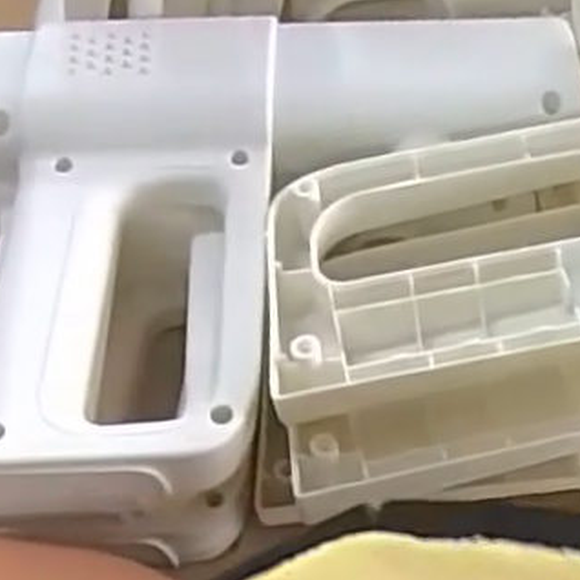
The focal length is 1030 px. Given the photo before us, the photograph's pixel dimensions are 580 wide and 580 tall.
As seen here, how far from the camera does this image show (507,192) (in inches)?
13.04

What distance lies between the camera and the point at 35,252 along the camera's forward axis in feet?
1.104

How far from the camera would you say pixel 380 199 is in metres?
0.326

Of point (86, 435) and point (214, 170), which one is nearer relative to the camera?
point (86, 435)

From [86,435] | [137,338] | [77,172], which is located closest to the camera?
[86,435]

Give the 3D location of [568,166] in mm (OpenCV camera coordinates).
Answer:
(87, -38, 325)

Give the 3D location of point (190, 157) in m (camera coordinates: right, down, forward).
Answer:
(-0.033, -0.043, 0.343)

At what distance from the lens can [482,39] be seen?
0.370 metres

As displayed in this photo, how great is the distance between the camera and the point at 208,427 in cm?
28.1

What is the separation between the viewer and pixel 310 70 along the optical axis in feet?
1.168

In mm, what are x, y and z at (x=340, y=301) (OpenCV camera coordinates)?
(15, 4, 300)

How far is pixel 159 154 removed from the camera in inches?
13.46

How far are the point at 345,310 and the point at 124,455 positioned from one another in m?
0.076

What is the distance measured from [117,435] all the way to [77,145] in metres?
0.109

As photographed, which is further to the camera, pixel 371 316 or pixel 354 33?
pixel 354 33

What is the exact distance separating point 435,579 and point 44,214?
0.236m

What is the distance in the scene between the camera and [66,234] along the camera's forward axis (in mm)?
337

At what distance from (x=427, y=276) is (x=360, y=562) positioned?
167 millimetres

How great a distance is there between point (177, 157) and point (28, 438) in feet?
0.366

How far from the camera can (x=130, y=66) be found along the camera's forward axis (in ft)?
1.154

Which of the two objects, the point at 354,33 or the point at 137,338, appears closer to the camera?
the point at 354,33

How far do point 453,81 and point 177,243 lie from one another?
0.116 metres

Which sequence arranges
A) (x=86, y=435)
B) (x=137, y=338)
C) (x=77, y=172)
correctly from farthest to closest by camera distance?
(x=137, y=338) > (x=77, y=172) > (x=86, y=435)
